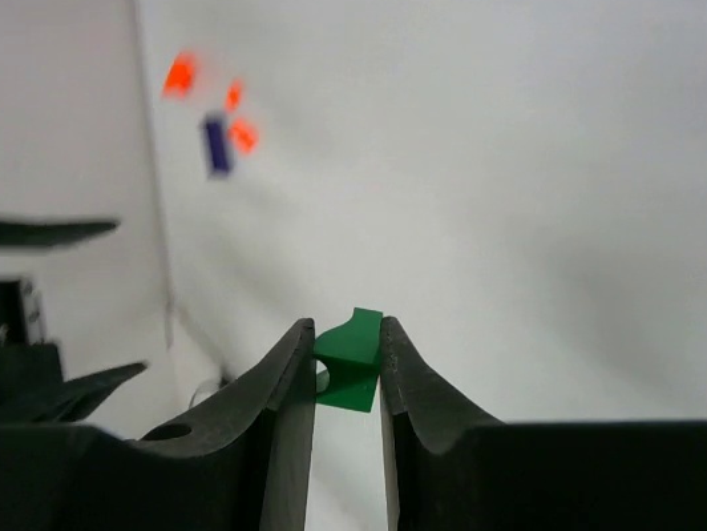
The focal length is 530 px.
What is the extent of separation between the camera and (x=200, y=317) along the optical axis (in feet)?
2.460

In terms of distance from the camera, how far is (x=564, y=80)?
0.844 ft

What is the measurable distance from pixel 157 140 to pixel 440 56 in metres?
0.492

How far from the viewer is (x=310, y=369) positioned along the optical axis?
0.341 ft

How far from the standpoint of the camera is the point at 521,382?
0.333 m

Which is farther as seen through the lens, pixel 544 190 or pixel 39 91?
pixel 39 91

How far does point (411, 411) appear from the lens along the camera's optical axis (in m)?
0.082

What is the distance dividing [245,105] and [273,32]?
3.36 inches

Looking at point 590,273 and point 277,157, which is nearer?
point 590,273

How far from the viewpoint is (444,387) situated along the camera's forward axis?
9.1 cm

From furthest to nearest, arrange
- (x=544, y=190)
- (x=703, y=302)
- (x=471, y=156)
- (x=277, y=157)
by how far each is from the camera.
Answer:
(x=277, y=157), (x=471, y=156), (x=544, y=190), (x=703, y=302)

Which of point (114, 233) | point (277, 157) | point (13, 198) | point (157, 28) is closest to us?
point (277, 157)

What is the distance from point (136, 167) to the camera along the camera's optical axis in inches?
30.50

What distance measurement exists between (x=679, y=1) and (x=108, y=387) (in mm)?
377

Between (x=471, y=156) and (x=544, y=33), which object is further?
(x=471, y=156)

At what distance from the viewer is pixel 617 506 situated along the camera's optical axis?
3.0 centimetres

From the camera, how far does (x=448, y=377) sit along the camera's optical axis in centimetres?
38.5

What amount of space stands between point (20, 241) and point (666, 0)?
15.16 inches

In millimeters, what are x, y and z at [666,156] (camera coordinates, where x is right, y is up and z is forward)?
(141, 49, 231)

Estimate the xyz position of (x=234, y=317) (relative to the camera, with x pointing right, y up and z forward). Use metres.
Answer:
(-0.147, -0.064, 0.657)

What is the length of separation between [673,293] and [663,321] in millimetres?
16

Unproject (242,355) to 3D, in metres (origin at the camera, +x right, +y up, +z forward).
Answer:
(-0.140, -0.115, 0.672)

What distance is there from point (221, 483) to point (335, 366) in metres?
0.079
